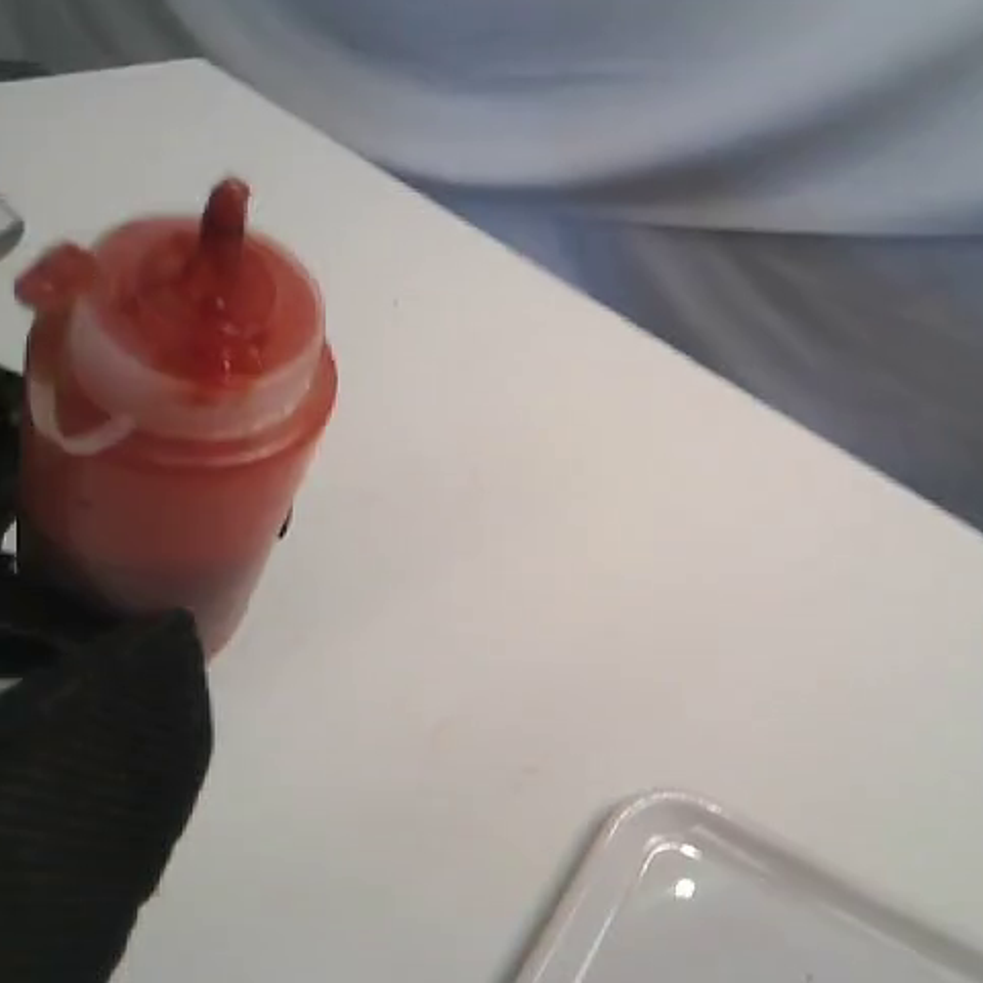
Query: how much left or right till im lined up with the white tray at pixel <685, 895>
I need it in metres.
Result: Right: 0.038 metres.
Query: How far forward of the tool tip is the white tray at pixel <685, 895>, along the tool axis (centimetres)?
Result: 20.2 centimetres.
